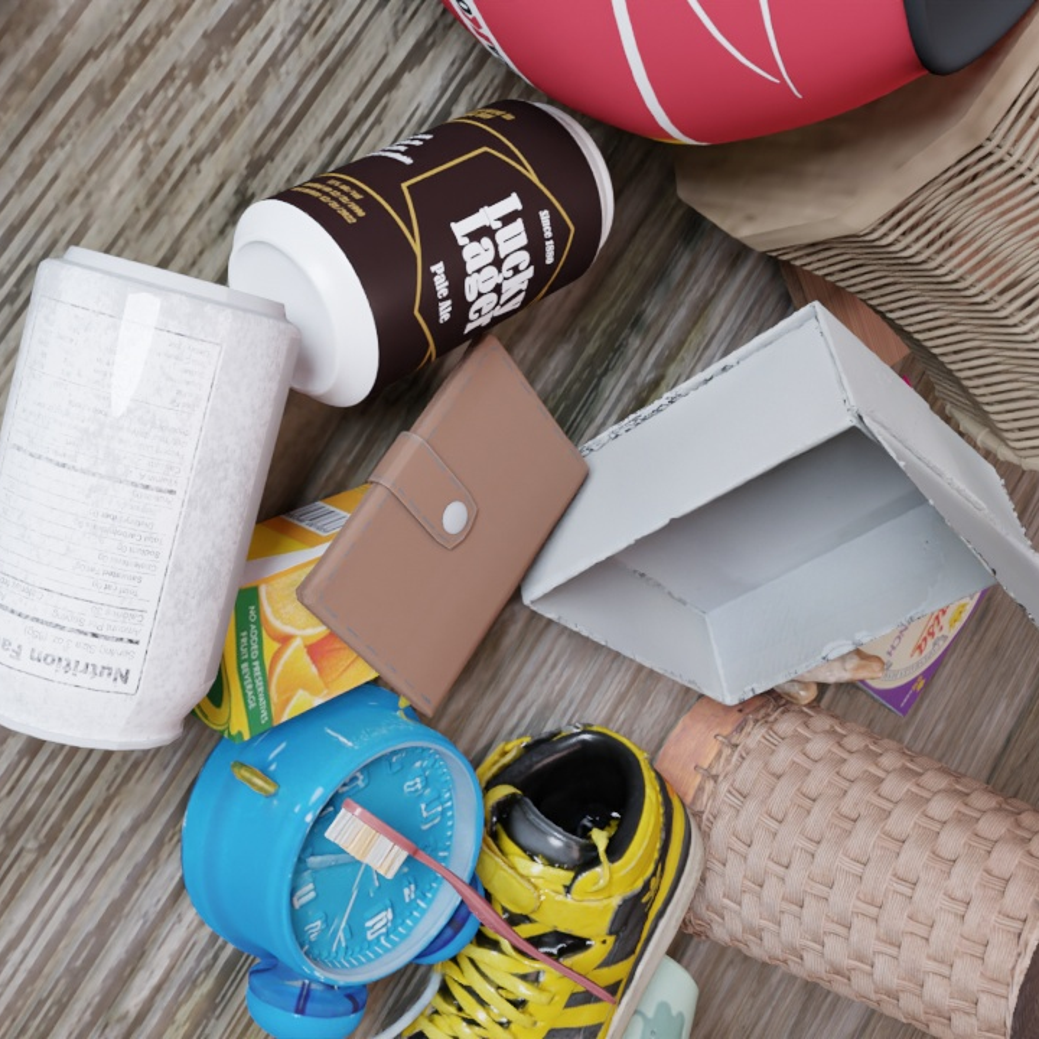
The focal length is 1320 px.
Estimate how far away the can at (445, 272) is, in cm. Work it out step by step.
Edges: (285, 316), (595, 144)
Real size: about 12.3 cm
Apparent size = sqrt((595 - 285)^2 + (316 - 144)^2) = 355 px
Distance from the camera = focal length * real size / apparent size = 1320 * 12.3 / 355 = 45.7 cm
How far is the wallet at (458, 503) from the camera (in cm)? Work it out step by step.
Edges: (534, 389), (359, 656)
Real size: about 11.8 cm
Apparent size = sqrt((534 - 359)^2 + (656 - 389)^2) = 319 px
Distance from the camera = focal length * real size / apparent size = 1320 * 11.8 / 319 = 48.8 cm
